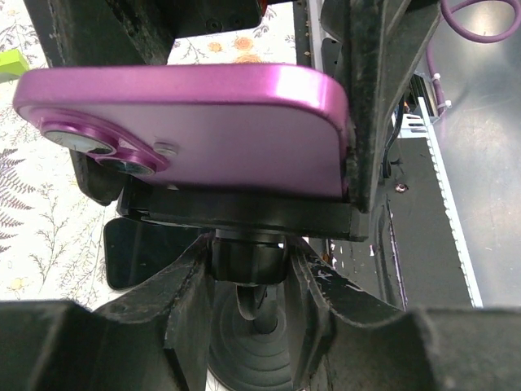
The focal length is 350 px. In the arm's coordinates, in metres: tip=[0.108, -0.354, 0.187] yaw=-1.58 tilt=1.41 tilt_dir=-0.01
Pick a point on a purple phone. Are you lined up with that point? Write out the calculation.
Purple phone: pixel (233, 126)
Where the gripper would land if lowered straight down: (254, 243)
Offset right in the picture ≈ -0.002 m
Offset up in the picture ≈ -0.013 m (measured parallel to the ground, though from here the point appears above the landing spot)
Picture right, in the arm's axes = (cos(yaw), sin(yaw)) = (cos(-1.58), sin(-1.58)) = (-0.009, -1.000)
Picture up, in the arm's axes = (-sin(yaw), cos(yaw)) = (1.000, -0.009)
Move = offset right · picture right + offset up · picture up = -0.002 · (-0.009, -1.000) + (-0.013) · (1.000, -0.009) = (-0.013, 0.002) m
Target = tip + move = (0.108, -0.354) + (-0.013, 0.002) = (0.095, -0.352) m
Distance to move = √((-0.013)² + 0.002²) = 0.013 m
Lined up (within 0.02 m)? 0.013 < 0.02, so yes
